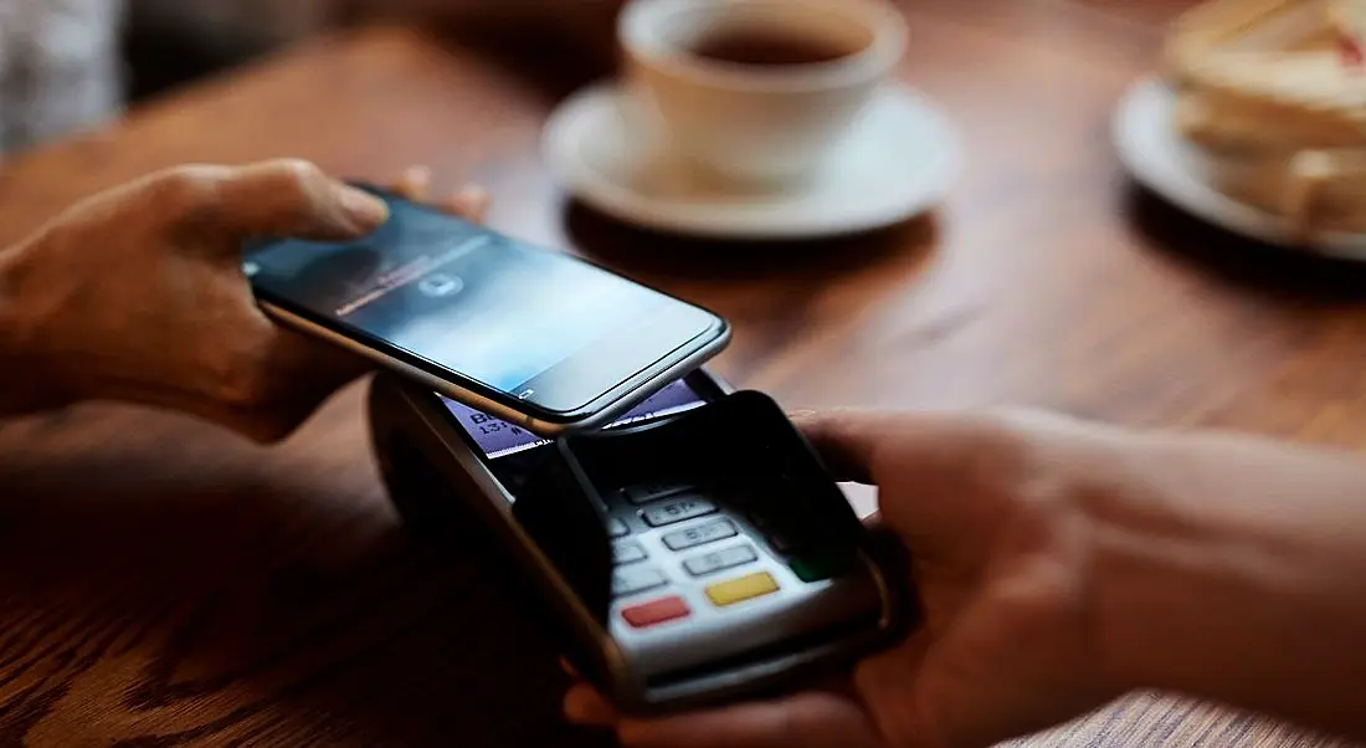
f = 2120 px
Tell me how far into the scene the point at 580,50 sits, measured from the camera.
0.903 m
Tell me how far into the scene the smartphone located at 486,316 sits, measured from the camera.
0.586 m
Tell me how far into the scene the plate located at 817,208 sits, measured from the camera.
0.751 m
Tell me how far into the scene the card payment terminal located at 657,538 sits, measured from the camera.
0.527 m
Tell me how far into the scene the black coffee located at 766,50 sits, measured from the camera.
0.779 m
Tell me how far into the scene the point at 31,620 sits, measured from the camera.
0.572 m
